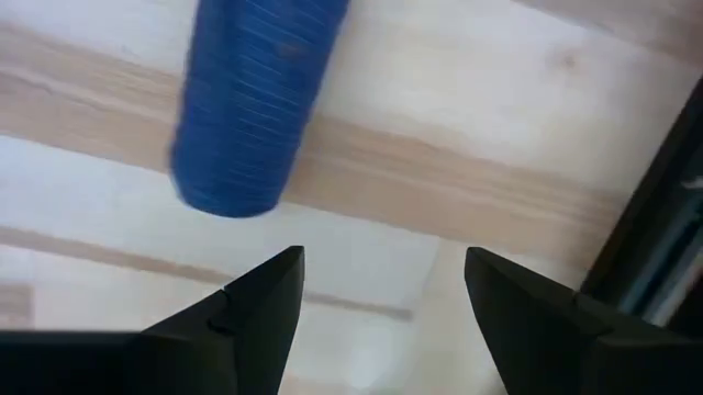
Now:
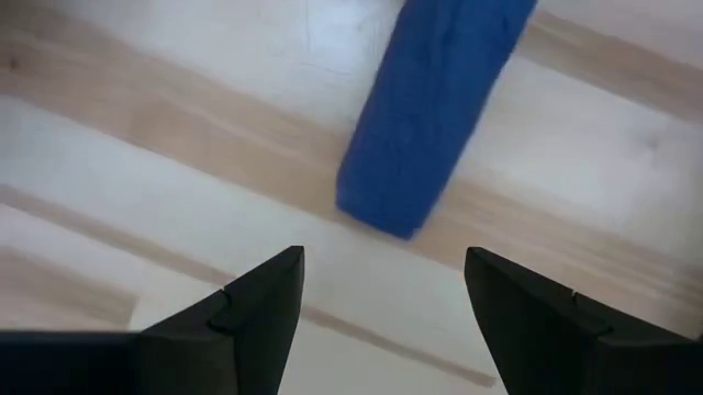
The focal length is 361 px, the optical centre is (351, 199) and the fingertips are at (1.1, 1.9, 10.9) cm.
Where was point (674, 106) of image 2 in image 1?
[597, 16]
